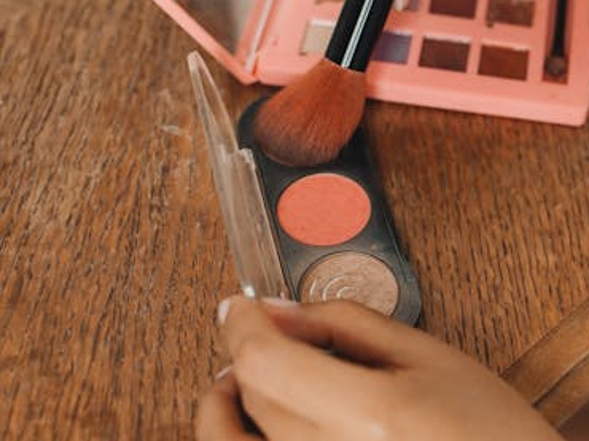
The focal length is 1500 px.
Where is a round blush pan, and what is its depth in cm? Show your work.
Pixel: (323, 209)
Edge pixels: (277, 212), (370, 206)
Span in the image = √((370 - 277)² + (212 - 206)²) = 93 px
Real span ≈ 3.4 cm
Distance = focal length × real span / span in the image = 1500 × 3.4 / 93 = 54.8 cm
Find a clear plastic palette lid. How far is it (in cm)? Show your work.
Pixel: (236, 193)
Edge pixels: (195, 53), (271, 295)
Span in the image = √((271 - 195)² + (295 - 53)²) = 254 px
Real span ≈ 8.9 cm
Distance = focal length × real span / span in the image = 1500 × 8.9 / 254 = 52.6 cm
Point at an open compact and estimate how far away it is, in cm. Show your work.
Pixel: (303, 218)
Edge pixels: (188, 66), (414, 320)
Span in the image = √((414 - 188)² + (320 - 66)²) = 340 px
Real span ≈ 12.3 cm
Distance = focal length × real span / span in the image = 1500 × 12.3 / 340 = 54.3 cm
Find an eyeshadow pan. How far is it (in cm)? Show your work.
Pixel: (351, 280)
Edge pixels: (303, 276), (397, 287)
Span in the image = √((397 - 303)² + (287 - 276)²) = 95 px
Real span ≈ 3.4 cm
Distance = focal length × real span / span in the image = 1500 × 3.4 / 95 = 53.7 cm
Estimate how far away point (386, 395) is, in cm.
46.4
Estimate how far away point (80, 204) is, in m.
0.549
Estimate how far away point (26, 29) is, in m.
0.604
